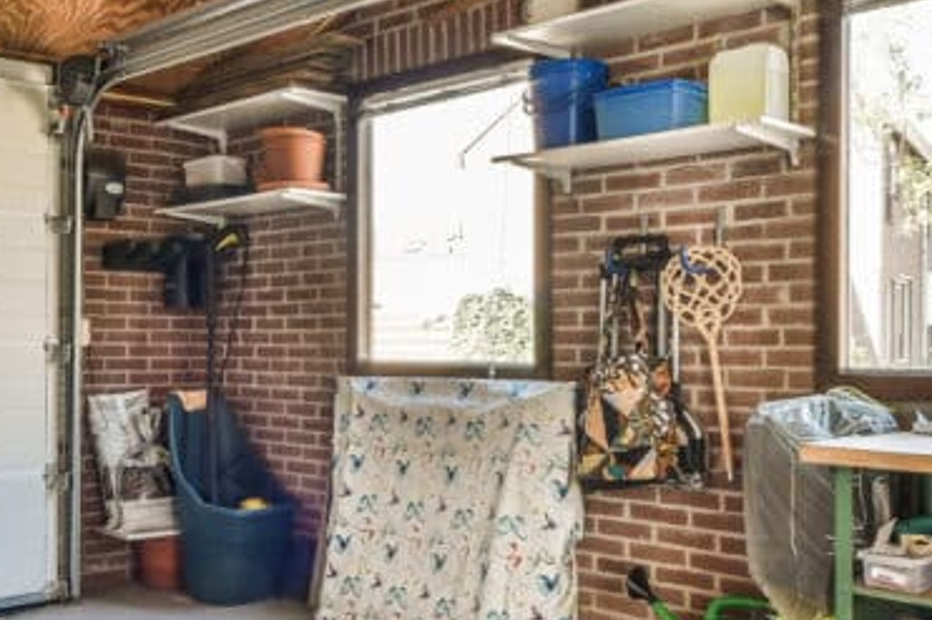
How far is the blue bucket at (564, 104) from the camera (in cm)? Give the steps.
Edge pixels: (568, 57), (568, 146)
Actual size ≈ 34.1 cm
Size in pixels = 146 − 57 = 89 px
Focal length ≈ 1180 px
Depth = focal length × actual size ÷ size in pixels = 1180 × 34.1 ÷ 89 = 452.1 cm
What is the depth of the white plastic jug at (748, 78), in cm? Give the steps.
Edge pixels: (706, 83), (791, 83)
Actual size ≈ 28.2 cm
Size in pixels = 791 − 706 = 85 px
Depth = focal length × actual size ÷ size in pixels = 1180 × 28.2 ÷ 85 = 391.5 cm
